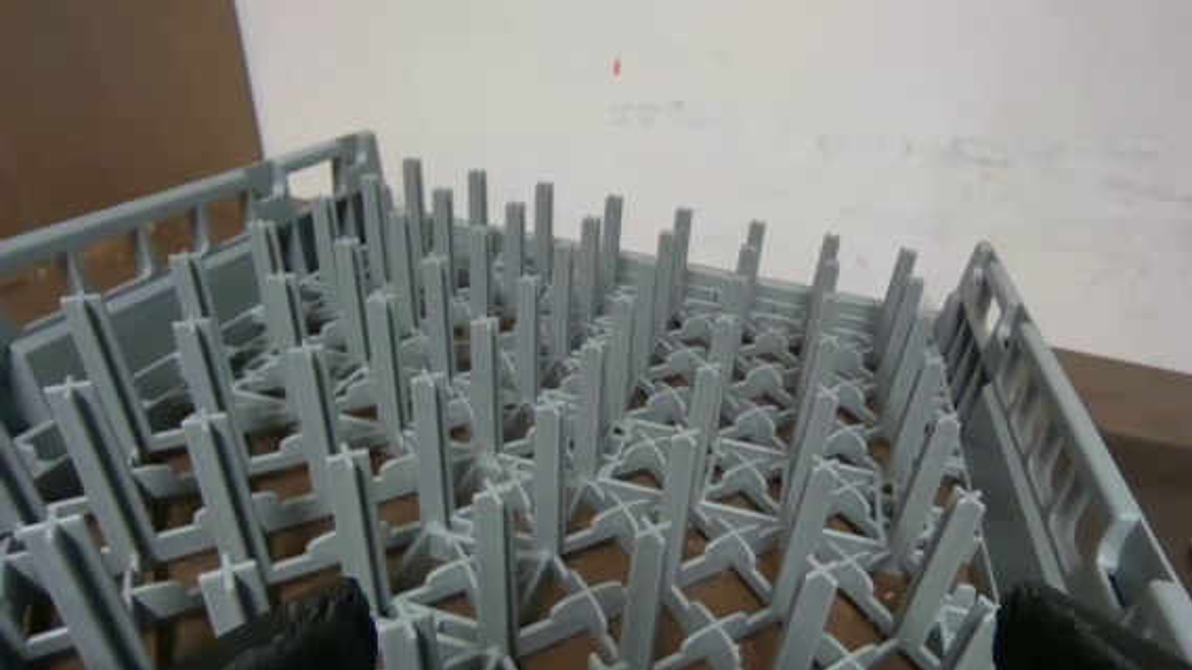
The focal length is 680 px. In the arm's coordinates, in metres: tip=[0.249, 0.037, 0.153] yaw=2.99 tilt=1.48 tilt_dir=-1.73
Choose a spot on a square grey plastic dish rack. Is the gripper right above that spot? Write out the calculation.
Square grey plastic dish rack: at (492, 463)
Where the gripper would land: below the picture
Gap right in the picture ≈ -0.075 m
Gap up in the picture ≈ 0.209 m
Picture right, in the arm's axes = (cos(yaw), sin(yaw)) = (cos(2.99), sin(2.99)) = (-0.989, 0.151)
Picture up, in the arm's axes = (-sin(yaw), cos(yaw)) = (-0.151, -0.989)
Move = gap right · picture right + gap up · picture up = -0.075 · (-0.989, 0.151) + 0.209 · (-0.151, -0.989) = (0.043, -0.218) m
New position = tip + move = (0.249, 0.037) + (0.043, -0.218) = (0.292, -0.181) m
Length of the move = √(0.043² + (-0.218)²) = 0.222 m
Lined up (within 0.02 m)? 0.222 ≥ 0.02, so no
